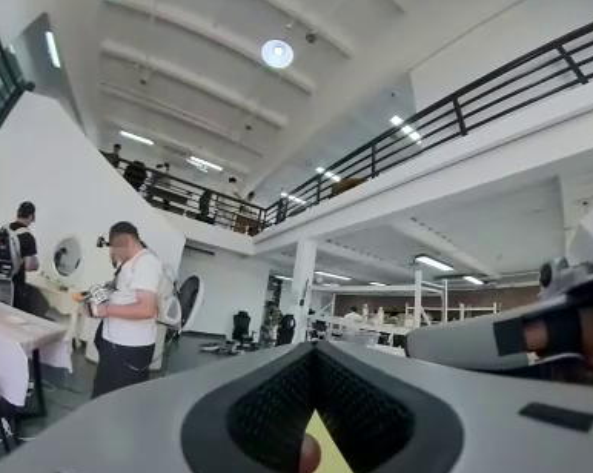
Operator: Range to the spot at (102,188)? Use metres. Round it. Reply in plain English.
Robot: 3.0 meters.
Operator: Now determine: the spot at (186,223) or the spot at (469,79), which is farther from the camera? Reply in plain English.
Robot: The spot at (186,223), by depth.
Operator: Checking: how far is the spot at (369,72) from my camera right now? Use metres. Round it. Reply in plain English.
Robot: Roughly 3.5 meters.
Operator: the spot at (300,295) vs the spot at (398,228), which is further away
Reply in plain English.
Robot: The spot at (300,295) lies farther out.
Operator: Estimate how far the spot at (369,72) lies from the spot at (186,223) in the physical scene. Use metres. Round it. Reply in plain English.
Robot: Around 4.9 meters, point to point.
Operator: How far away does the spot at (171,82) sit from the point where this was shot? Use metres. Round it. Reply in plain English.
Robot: Around 5.2 meters.
